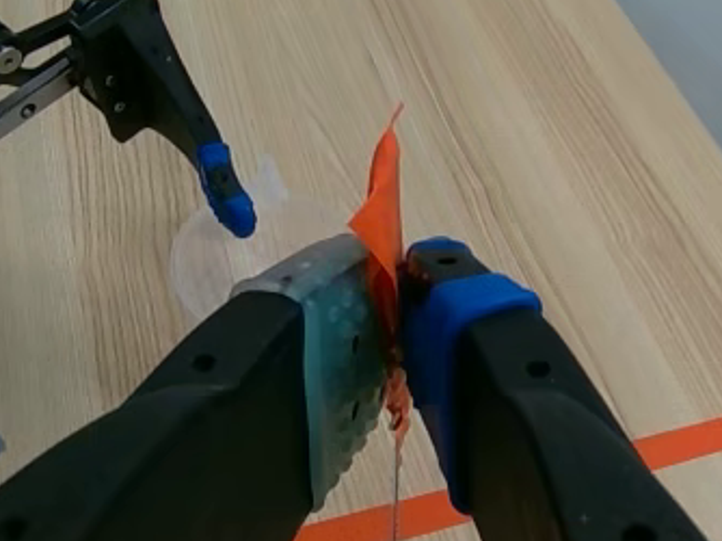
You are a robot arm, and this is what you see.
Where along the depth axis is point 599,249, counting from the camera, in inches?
22.1 in.

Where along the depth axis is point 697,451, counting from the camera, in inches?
18.7 in.

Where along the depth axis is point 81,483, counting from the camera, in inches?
2.8 in.

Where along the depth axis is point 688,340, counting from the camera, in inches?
20.6 in.

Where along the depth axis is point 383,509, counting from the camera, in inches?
17.0 in.

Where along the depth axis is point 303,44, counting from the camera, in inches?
25.4 in.

